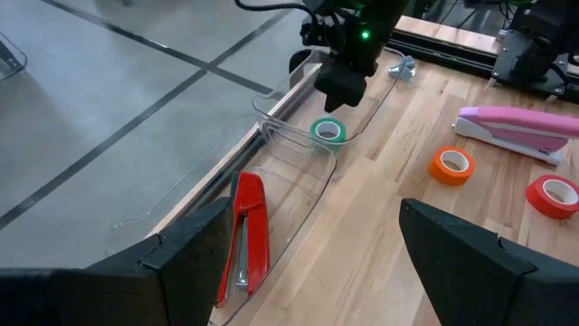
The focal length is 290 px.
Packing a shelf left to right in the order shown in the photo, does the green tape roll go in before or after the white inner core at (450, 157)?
before
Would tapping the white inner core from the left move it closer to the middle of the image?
no
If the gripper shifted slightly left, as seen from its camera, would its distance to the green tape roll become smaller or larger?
larger
